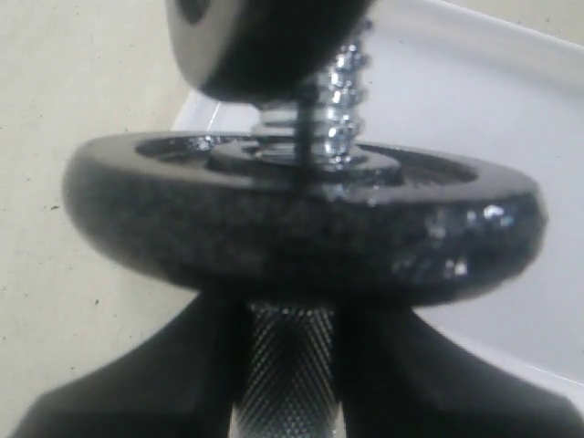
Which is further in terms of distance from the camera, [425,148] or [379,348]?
[425,148]

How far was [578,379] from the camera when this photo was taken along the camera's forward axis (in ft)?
0.696

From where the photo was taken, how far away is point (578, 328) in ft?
0.721

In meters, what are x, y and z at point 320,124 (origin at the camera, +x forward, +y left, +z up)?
(0.094, -0.006, 0.016)

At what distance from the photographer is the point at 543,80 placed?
26.6 centimetres

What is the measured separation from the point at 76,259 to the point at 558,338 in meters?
0.240

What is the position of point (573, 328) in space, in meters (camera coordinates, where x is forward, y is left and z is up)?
(0.220, -0.137, -0.063)

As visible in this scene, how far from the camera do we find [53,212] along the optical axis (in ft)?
0.778

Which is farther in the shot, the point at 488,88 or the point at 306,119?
the point at 488,88

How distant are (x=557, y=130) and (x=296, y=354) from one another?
9.06 inches

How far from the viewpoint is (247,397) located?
9.8 centimetres

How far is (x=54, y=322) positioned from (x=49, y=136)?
0.102 metres

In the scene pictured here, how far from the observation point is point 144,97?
0.857ft

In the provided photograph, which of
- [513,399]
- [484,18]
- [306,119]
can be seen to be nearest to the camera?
[513,399]

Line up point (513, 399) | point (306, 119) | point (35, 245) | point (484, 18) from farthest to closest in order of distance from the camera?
point (484, 18)
point (35, 245)
point (306, 119)
point (513, 399)

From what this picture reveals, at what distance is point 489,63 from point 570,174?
0.079 meters

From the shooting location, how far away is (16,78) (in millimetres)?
264

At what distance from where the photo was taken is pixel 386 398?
0.243 ft

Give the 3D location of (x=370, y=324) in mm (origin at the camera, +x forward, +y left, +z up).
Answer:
(87, -15, -24)

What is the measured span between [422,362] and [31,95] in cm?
26.7

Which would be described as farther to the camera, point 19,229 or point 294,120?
point 19,229

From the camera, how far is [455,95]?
263 mm

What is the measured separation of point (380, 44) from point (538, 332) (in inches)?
7.12
